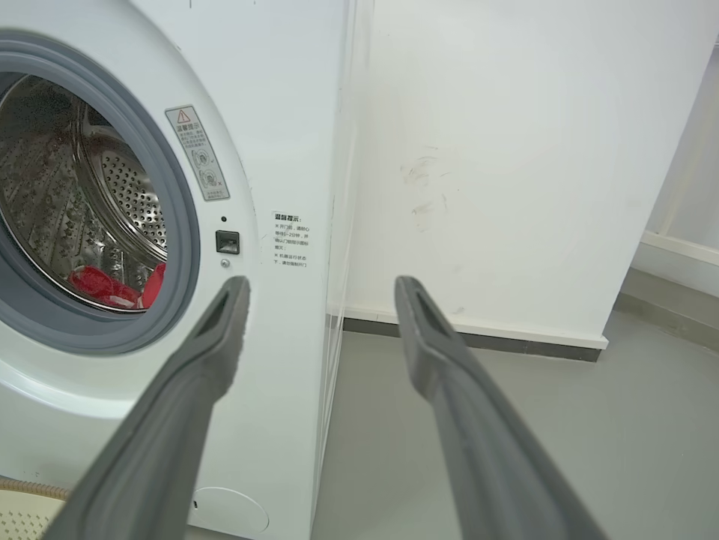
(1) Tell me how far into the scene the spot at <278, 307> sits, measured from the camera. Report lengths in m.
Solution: 0.338m
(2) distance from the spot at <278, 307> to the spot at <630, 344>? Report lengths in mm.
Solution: 1176mm
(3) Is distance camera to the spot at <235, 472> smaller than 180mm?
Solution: No
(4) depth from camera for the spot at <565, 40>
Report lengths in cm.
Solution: 73.7cm
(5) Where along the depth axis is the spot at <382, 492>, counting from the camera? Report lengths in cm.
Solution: 63.5cm
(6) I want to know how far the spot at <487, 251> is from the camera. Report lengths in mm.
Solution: 927mm
